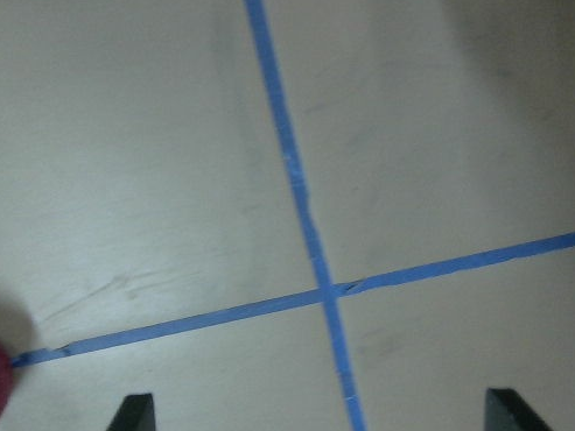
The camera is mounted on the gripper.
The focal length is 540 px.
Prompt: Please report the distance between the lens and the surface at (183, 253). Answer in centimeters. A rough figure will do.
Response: 34cm

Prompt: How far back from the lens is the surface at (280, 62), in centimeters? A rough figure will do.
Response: 30cm

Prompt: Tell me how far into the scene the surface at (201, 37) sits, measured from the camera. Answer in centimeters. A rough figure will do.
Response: 29cm

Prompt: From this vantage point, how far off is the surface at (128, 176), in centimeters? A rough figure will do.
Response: 32cm

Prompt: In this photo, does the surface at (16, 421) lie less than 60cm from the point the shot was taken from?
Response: yep

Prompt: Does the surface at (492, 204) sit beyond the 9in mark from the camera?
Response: yep

